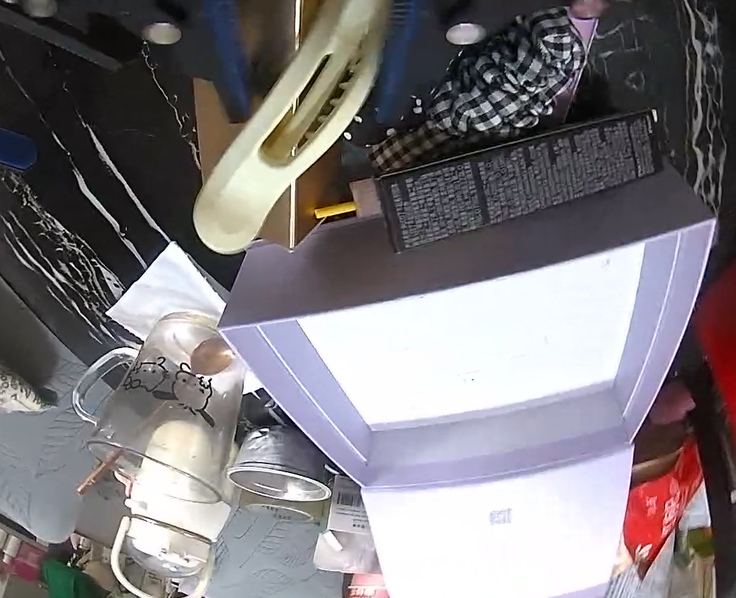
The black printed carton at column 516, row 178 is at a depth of 0.13m.
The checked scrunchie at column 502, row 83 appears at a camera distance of 0.11m.
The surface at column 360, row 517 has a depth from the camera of 0.44m.
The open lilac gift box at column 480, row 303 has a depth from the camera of 0.24m.
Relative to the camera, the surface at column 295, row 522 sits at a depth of 0.70m.
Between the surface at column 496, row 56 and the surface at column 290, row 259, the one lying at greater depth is the surface at column 290, row 259.
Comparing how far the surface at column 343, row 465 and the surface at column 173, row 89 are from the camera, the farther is the surface at column 343, row 465.
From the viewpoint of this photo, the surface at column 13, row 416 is 0.39m away.
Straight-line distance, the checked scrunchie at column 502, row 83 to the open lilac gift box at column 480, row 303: 0.14m.
